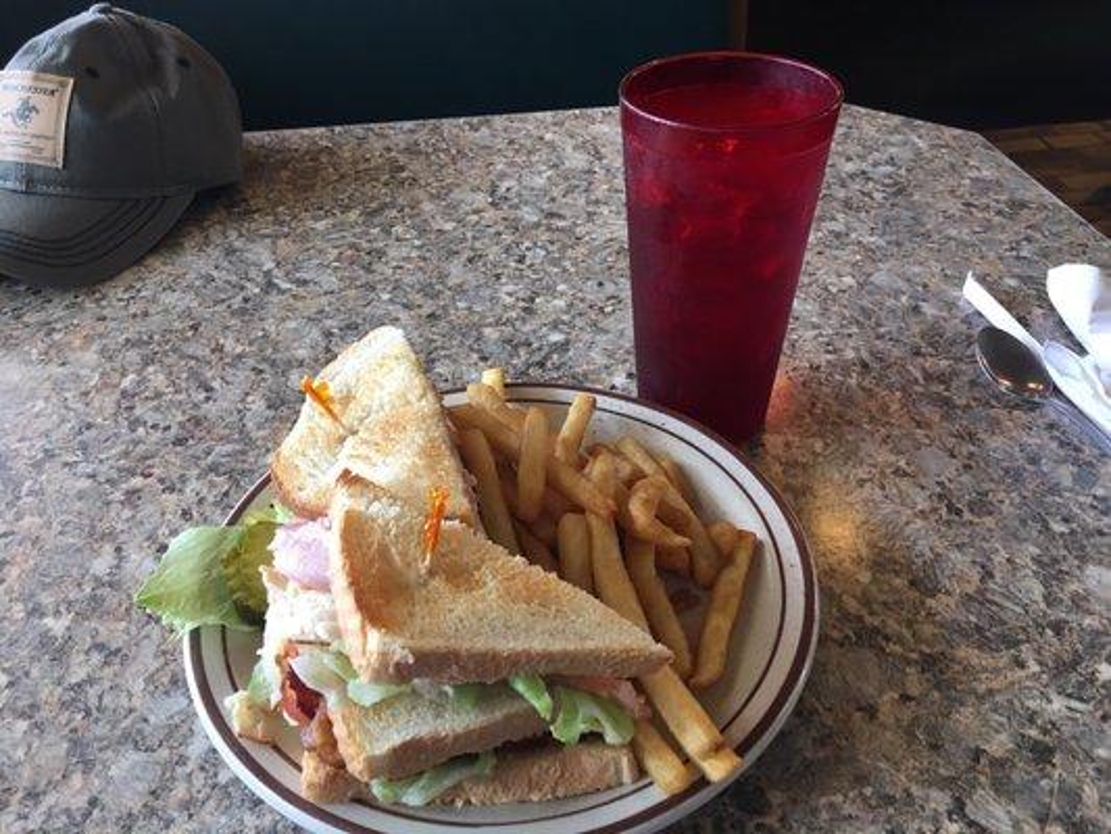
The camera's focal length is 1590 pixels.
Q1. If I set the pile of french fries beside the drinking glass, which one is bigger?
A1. the pile of french fries

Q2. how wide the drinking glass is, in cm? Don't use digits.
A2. seven centimetres

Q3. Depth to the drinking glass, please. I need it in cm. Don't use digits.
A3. sixty-five centimetres

